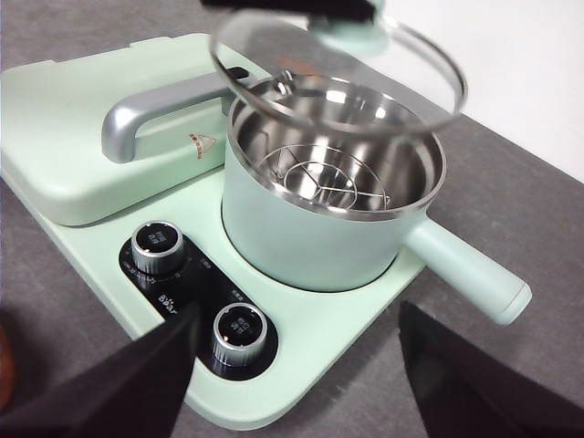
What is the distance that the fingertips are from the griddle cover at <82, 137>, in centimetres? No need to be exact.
approx. 26 centimetres

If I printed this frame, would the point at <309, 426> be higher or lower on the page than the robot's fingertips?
lower

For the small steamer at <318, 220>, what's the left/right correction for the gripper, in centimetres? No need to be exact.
1 centimetre to the right

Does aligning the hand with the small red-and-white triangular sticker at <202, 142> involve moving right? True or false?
false

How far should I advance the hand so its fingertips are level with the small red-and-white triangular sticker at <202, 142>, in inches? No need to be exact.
approx. 9 inches

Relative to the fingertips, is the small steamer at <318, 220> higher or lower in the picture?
higher

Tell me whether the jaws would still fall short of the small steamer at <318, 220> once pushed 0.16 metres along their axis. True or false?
false

